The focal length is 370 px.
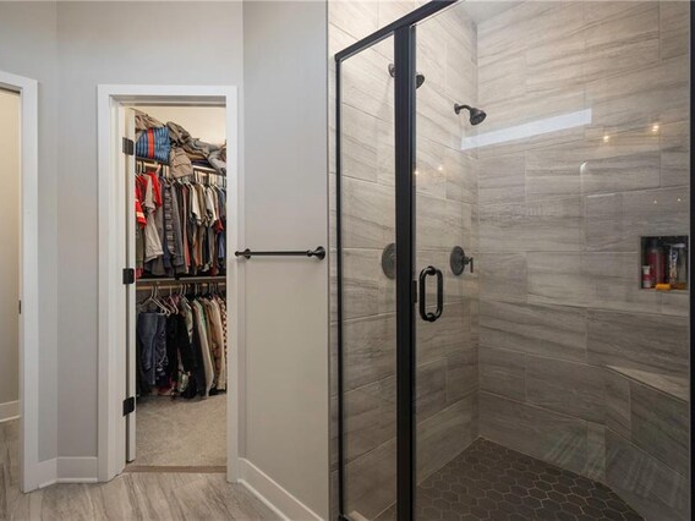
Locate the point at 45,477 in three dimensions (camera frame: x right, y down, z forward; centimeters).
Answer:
(-157, 113, 194)

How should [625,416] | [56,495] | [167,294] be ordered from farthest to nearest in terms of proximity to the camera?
1. [167,294]
2. [56,495]
3. [625,416]

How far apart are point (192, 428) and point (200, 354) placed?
67 centimetres

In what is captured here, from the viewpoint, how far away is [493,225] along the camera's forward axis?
1.62m

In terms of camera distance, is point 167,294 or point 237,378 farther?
point 167,294

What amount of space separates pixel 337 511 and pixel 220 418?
5.00 feet

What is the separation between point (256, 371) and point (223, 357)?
1452 millimetres

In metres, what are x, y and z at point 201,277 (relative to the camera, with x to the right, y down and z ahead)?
(-1.32, 0.15, 3.36)

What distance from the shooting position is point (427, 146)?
1.47 metres

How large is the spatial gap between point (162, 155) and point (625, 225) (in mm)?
3132

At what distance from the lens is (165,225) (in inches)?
117

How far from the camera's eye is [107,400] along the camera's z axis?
1992 mm

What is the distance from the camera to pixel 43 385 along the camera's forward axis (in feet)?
6.41

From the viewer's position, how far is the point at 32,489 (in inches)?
74.5

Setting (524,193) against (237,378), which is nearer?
(524,193)

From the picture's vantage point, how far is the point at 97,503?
181 centimetres

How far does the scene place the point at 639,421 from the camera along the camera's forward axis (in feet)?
5.05

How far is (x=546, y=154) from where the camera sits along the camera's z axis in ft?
5.20

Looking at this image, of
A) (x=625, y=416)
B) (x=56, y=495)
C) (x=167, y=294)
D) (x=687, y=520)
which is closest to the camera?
(x=687, y=520)

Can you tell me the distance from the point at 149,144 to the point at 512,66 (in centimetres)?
267

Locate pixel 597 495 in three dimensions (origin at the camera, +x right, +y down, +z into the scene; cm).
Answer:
(104, 98, 157)

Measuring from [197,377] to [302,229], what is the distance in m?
2.10
